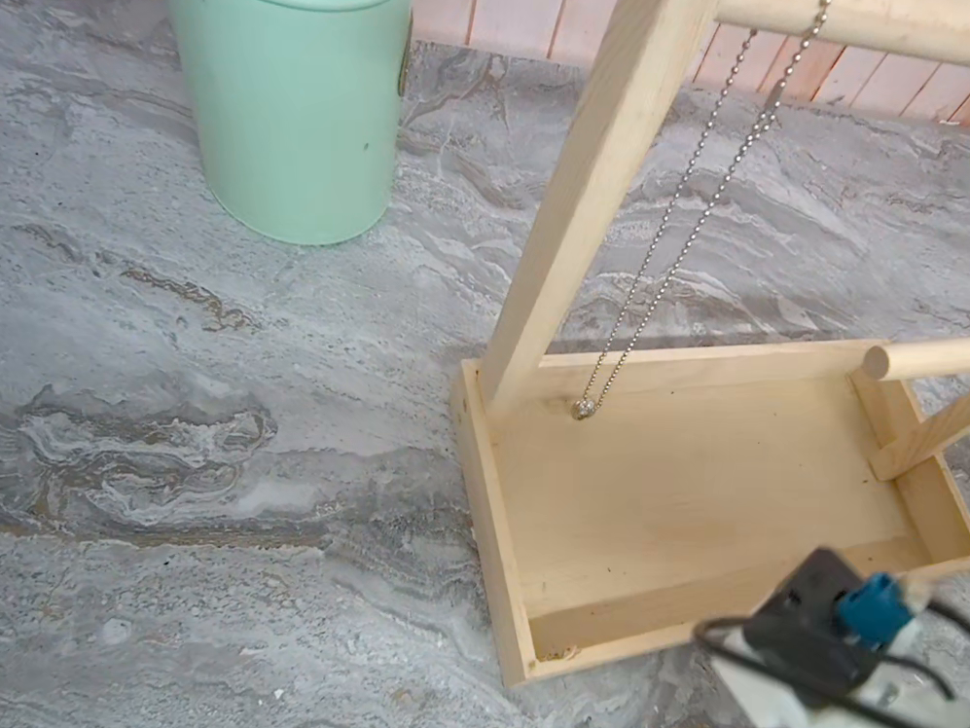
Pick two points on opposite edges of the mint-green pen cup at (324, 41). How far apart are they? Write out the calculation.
Real size ~ 10.0 cm
Edges: (177, 43), (408, 41)
Size in the image = sqrt((408 - 177)**2 + (43 - 41)**2) = 231 px
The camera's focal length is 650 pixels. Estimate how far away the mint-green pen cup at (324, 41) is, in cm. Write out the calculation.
Depth = focal length * real size / size in the image = 650 * 10.0 / 231 = 28.1 cm
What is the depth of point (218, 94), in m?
0.301
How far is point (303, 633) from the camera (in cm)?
29.4
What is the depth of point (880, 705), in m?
0.187
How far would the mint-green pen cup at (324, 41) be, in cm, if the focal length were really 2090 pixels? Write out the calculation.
Depth = focal length * real size / size in the image = 2090 * 10.0 / 231 = 90.5 cm
